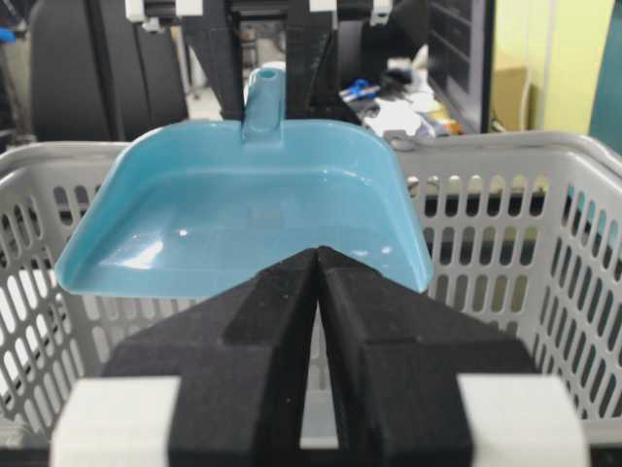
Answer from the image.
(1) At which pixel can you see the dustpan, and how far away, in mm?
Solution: (243, 214), 288 mm
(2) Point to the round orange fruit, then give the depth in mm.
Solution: I can't answer that: there isn't a round orange fruit in the photo.
